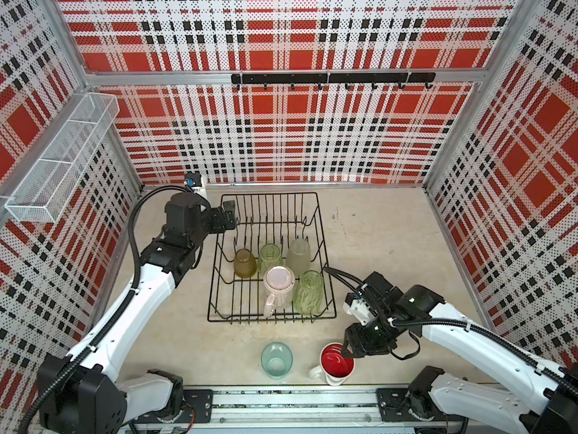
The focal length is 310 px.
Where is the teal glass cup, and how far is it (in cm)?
(276, 358), 81.6 cm
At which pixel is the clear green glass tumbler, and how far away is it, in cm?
(309, 290), 78.6 cm
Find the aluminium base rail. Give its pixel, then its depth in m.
(305, 422), 0.737 m
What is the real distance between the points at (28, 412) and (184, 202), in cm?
35.8
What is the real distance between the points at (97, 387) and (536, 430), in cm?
59.2
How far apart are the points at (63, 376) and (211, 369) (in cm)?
48.6
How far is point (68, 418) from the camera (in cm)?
41.2
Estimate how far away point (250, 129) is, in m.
1.096
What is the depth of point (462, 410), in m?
0.579
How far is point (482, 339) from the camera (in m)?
0.481
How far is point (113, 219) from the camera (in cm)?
111.0
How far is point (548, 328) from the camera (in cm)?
74.3
